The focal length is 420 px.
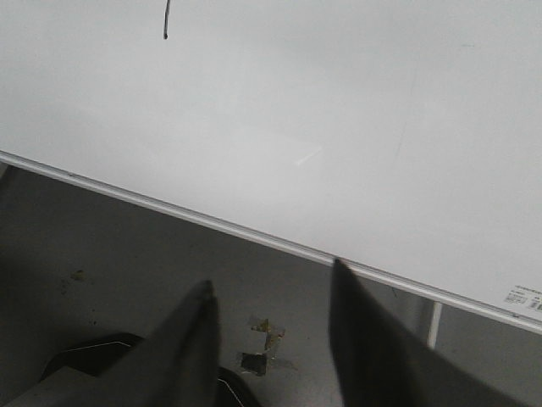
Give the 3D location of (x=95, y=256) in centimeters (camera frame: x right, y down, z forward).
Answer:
(-49.6, 17.9, 120.2)

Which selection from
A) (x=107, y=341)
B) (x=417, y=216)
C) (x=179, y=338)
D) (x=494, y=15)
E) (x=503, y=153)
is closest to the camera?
(x=179, y=338)

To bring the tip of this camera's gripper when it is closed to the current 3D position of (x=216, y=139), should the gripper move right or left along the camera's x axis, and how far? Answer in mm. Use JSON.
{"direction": "left", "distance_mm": 56}

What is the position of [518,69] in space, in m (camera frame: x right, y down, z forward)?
(0.182, -0.090, 0.306)

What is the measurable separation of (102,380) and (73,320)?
4.029 ft

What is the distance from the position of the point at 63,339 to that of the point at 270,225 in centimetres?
92.5

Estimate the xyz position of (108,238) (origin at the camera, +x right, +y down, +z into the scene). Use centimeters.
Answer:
(-46.3, 13.0, 121.6)

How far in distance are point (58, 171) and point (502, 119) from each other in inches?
18.83

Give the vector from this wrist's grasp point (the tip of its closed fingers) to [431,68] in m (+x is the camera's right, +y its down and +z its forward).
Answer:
(0.122, -0.128, 0.207)

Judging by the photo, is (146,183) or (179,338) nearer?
(179,338)

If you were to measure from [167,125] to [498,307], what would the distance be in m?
0.399

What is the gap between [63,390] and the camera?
0.794 m

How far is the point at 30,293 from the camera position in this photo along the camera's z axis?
1169mm

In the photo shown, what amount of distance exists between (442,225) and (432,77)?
0.487 ft

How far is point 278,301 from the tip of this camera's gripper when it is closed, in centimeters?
106.5

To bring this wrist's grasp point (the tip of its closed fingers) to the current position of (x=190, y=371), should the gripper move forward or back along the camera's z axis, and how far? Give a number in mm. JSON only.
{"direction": "back", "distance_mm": 36}

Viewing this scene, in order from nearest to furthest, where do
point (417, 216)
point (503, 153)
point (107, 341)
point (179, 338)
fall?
point (179, 338), point (503, 153), point (417, 216), point (107, 341)

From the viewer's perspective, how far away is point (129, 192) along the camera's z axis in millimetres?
503

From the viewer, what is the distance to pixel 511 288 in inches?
16.65

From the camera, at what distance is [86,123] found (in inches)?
18.15

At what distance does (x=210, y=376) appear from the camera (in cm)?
10.0

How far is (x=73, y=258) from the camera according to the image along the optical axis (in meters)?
1.202

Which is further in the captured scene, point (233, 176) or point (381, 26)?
point (233, 176)

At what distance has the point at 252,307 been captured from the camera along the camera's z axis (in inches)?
45.14

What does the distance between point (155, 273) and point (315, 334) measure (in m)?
0.474

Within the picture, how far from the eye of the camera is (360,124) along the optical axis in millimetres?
368

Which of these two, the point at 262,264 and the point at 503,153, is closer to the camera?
the point at 503,153
